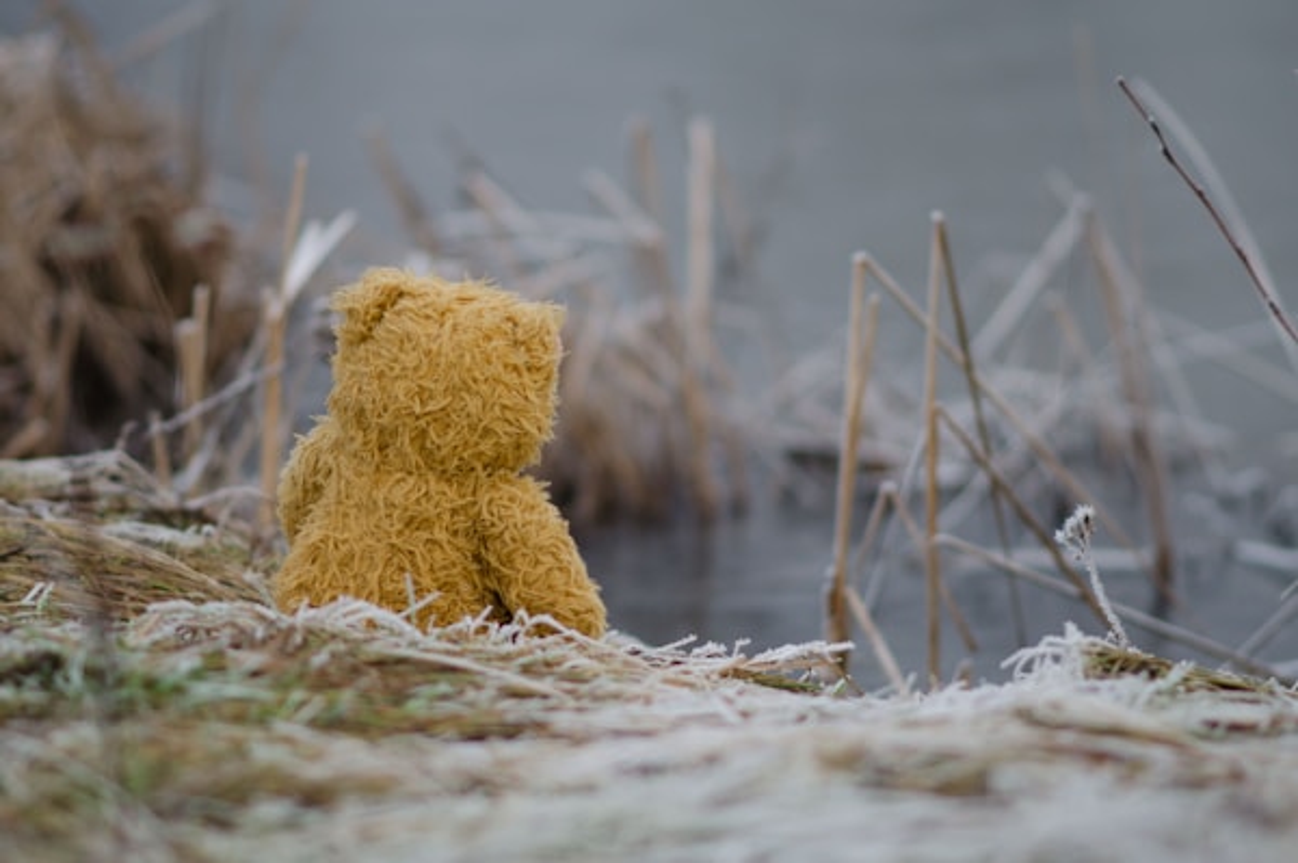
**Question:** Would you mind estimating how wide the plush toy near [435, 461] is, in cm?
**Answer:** 17.6cm.

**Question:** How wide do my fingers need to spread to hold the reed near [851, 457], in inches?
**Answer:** 0.4in.

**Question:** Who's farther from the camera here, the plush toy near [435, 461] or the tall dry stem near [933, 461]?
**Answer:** The tall dry stem.

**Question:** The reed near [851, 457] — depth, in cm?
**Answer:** 141.3cm.

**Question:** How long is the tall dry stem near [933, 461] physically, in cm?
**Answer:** 31.3cm.

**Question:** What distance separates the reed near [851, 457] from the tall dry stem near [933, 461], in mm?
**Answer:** 63mm.

